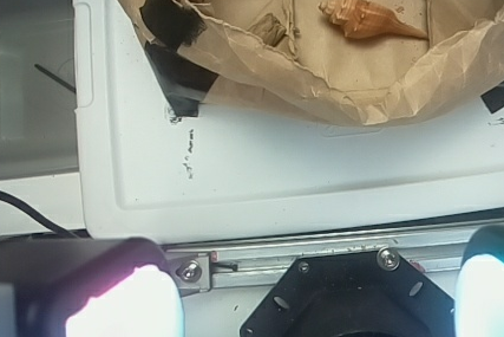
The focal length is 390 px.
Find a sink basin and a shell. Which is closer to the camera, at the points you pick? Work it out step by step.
Sink basin: pixel (15, 72), depth ≈ 37.2 cm
Shell: pixel (370, 17), depth ≈ 26.4 cm
Comparison: 26.4 < 37.2
Closer to the camera: shell
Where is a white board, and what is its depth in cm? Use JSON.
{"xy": [359, 167], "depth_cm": 27.9}
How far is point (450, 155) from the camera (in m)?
0.275
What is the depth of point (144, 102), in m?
0.296
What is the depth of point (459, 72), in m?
0.171
